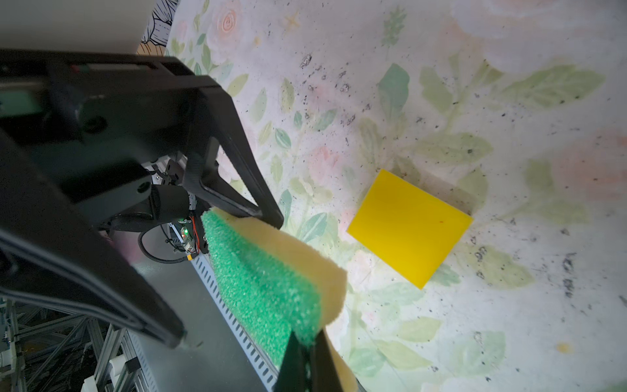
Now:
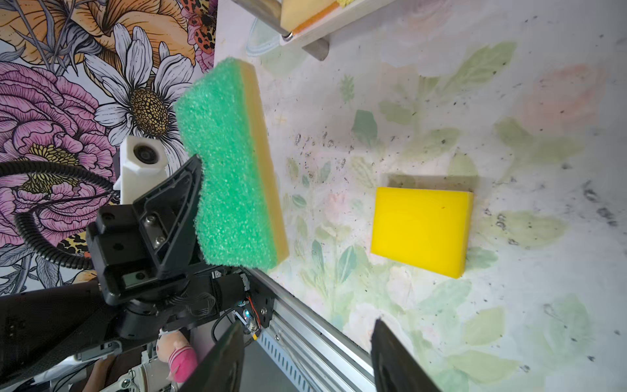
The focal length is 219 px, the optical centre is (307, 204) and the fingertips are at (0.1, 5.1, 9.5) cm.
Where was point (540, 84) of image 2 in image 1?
[596, 141]
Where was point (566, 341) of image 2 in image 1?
[477, 362]
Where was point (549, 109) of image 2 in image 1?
[586, 170]
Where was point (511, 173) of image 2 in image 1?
[515, 215]
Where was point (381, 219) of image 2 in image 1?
[370, 203]
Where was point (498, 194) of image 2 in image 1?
[492, 228]
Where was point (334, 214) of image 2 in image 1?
[319, 172]
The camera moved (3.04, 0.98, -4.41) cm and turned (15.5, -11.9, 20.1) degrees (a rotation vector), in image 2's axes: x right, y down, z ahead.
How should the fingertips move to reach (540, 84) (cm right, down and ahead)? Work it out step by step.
Match in image 1: (596, 141)
Lens distortion: small
With the camera's turn undone = (596, 141) rotated by (-15.5, 11.9, -20.1) degrees = (670, 67)
Parallax in x = 670 - 540 = 130 px
Pixels from centre = 670 - 307 = 363 px
Depth = (focal length * move right - pixels from centre * move ahead) / parallax = (219 * 3.04 - 363 * (-4.41)) / 130 = (665.76 - (-1600.83)) / 130 = 2266.59 / 130 = 17.4 cm
Right of the camera ≈ 18.5 cm
Down from the camera ≈ -8.9 cm
Offset = (right, down, depth) - fingertips = (18.5, -8.9, 17.4) - (0.1, 5.1, 9.5) = (18.4, -14.0, 7.9) cm
Between the fingers? no
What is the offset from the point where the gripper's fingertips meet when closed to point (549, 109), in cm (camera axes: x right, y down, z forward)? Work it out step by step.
Match in image 1: (586, 170)
Lens distortion: small
With the camera's turn undone = (586, 170) rotated by (-15.5, 11.9, -20.1) degrees = (684, 99)
Parallax in x = 684 - 549 = 135 px
Pixels from centre = 684 - 307 = 377 px
Depth = (focal length * move right - pixels from centre * move ahead) / parallax = (219 * 3.04 - 377 * (-4.41)) / 135 = (665.76 - (-1662.57)) / 135 = 2328.33 / 135 = 17.2 cm
Right of the camera ≈ 19.0 cm
Down from the camera ≈ -7.1 cm
Offset = (right, down, depth) - fingertips = (19.0, -7.1, 17.2) - (0.1, 5.1, 9.5) = (18.9, -12.2, 7.7) cm
Between the fingers? no
